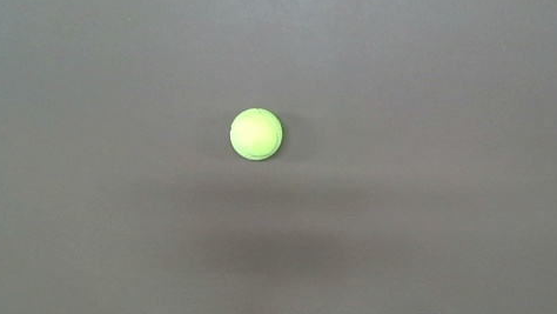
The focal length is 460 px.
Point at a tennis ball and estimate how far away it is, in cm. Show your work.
Pixel: (255, 128)
Edge pixels: (230, 134), (282, 134)
Size in pixels = 282 − 230 = 52 px
Real size ≈ 6.5 cm
Distance from the camera = focal length × real size ÷ size in pixels = 460 × 6.5 ÷ 52 = 57.5 cm
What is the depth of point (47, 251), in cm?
64.4
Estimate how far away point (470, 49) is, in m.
0.599
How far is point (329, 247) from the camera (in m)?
0.646
